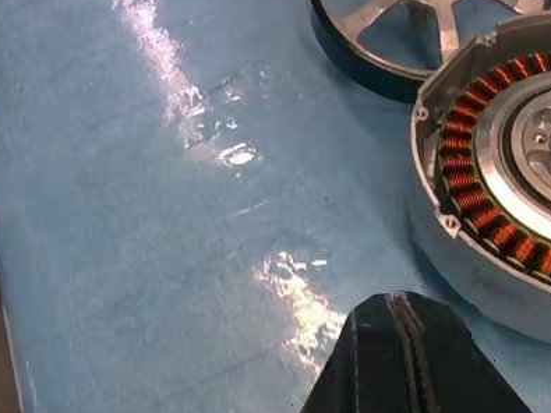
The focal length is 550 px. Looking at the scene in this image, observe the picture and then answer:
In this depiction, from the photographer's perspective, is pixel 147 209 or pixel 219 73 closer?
pixel 147 209

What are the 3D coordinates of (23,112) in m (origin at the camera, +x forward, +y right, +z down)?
(0.219, -0.094, -0.035)

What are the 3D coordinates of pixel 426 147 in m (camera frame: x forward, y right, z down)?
(0.148, 0.041, -0.016)

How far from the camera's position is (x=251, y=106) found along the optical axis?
202 millimetres

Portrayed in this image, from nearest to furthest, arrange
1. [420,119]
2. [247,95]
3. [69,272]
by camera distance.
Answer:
[420,119], [69,272], [247,95]

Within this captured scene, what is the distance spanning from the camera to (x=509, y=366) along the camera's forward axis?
0.14 metres

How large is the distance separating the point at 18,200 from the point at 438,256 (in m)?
0.14

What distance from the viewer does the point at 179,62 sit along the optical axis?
0.22 m

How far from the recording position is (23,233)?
186mm

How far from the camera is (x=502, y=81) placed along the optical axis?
0.513 feet

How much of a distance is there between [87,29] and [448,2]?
0.479 ft

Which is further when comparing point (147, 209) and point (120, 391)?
point (147, 209)

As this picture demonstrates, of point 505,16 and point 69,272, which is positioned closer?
point 69,272

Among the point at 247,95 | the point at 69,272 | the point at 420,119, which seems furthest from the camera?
the point at 247,95

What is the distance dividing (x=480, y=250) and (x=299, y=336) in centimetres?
5.6

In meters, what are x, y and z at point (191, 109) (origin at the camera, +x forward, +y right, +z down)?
(0.206, -0.030, -0.035)

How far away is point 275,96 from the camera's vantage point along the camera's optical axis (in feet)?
0.67

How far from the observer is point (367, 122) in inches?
7.49

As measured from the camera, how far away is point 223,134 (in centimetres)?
19.6

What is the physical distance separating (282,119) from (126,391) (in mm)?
103

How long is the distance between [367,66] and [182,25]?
0.09 meters

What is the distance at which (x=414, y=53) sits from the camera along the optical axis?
0.20 meters

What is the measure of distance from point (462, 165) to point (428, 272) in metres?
0.03
